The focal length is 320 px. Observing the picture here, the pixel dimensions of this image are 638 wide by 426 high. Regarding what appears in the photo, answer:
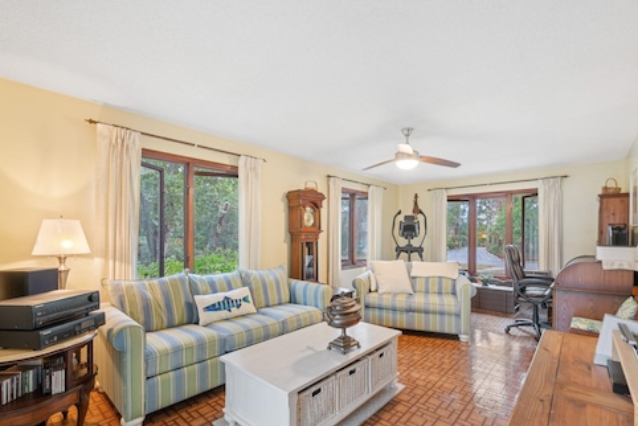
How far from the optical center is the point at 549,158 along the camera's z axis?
4.41 m

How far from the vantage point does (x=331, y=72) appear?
7.04 ft

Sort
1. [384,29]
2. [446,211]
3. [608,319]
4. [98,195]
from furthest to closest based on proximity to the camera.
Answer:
[446,211] → [98,195] → [384,29] → [608,319]

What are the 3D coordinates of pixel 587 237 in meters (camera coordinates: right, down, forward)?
(4.09, 0.39, 4.75)

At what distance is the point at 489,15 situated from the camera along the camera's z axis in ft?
5.15

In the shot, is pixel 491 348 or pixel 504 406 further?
pixel 491 348

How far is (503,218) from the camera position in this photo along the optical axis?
5576 millimetres

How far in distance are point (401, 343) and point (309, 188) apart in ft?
7.30

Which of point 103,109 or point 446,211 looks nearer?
point 103,109

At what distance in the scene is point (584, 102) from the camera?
8.39ft

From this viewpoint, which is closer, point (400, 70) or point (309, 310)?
point (400, 70)

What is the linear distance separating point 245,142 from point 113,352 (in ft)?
8.31

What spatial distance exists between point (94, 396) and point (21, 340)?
113 cm

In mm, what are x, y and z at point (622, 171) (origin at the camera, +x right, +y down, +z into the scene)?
(4273, -569, 4423)

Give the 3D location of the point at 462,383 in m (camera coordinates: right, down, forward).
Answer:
(1.15, 1.36, 2.43)

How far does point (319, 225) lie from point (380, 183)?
88.2 inches

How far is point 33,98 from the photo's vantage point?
2469mm

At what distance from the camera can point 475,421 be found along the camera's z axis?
1933 mm

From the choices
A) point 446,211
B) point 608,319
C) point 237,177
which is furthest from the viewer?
point 446,211

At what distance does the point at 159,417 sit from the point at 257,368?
86 cm

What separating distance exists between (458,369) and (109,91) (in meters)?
3.66

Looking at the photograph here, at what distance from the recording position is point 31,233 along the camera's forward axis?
7.93 ft

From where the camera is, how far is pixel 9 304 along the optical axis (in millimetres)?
1548
